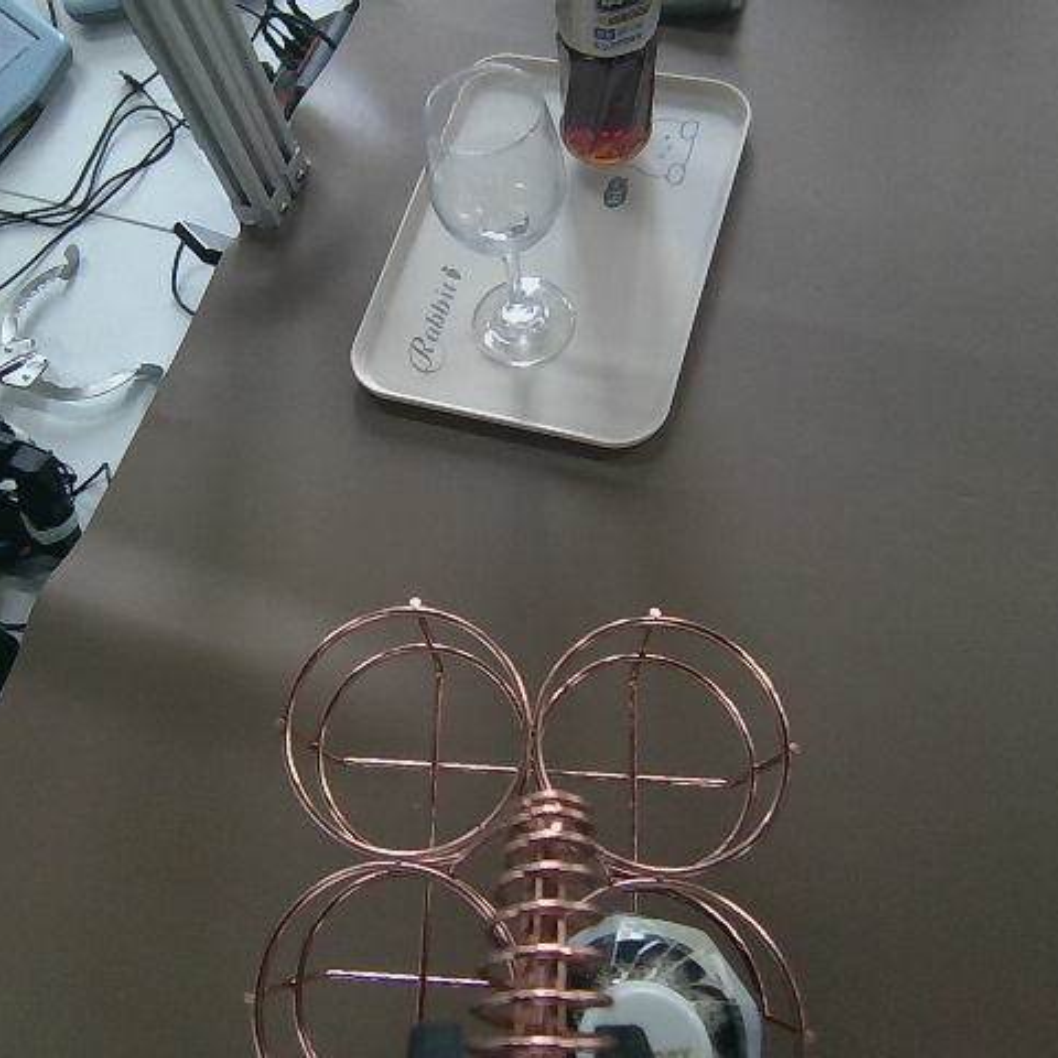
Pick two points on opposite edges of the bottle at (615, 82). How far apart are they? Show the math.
Physical size ≈ 5.9 cm
Opposite edges: (560, 82), (653, 82)
Size in pixels = 653 − 560 = 93 px
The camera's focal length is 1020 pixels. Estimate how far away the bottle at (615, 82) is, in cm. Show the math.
Distance from the camera = focal length × physical size ÷ size in pixels = 1020 × 5.9 ÷ 93 = 64.7 cm
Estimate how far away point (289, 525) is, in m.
0.675
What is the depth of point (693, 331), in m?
0.679
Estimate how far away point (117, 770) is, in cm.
63.2
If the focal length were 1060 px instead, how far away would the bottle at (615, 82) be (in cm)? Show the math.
Distance from the camera = focal length × physical size ÷ size in pixels = 1060 × 5.9 ÷ 93 = 67.2 cm
